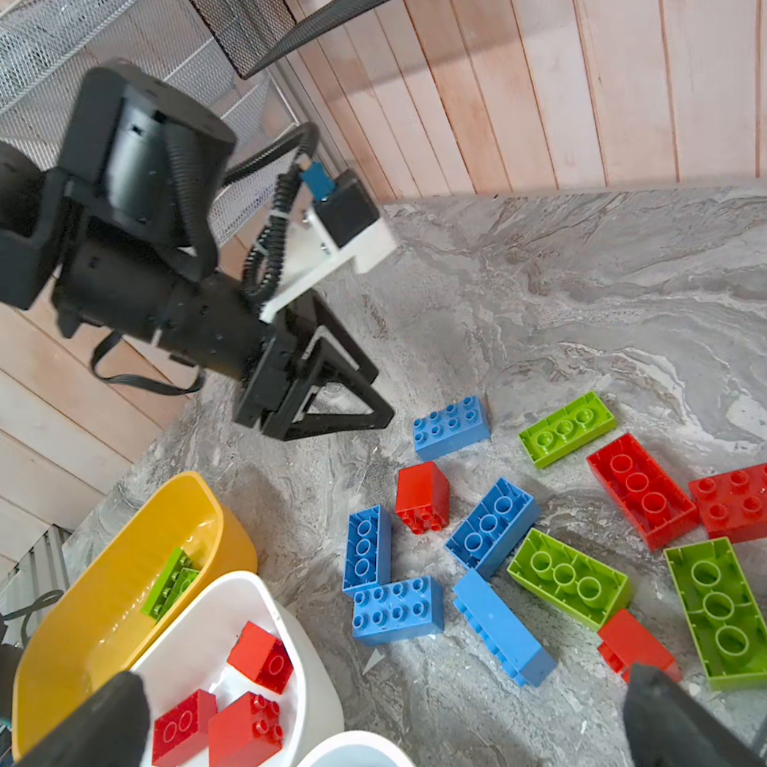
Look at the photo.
Operator: Is the blue brick near [510, 639] located on the left relative to the gripper in this image?
Robot: nope
Operator: Horizontal alignment with the green brick near [734, 642] requires moving which way, left or right?
Robot: right
Operator: Report the distance the blue brick near [510, 639] lies ahead of the fingertips along the gripper's heading. In centimeters, please.
Robot: 13.5 centimeters
